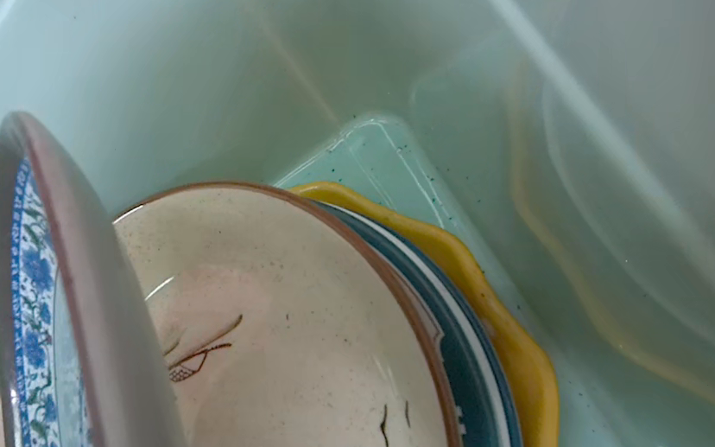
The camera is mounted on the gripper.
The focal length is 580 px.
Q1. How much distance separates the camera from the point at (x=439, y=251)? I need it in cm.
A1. about 22.2 centimetres

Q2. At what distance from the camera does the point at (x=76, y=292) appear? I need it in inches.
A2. about 2.9 inches

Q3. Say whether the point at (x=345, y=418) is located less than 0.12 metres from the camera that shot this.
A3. no

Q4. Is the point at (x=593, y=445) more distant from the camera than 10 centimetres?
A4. yes

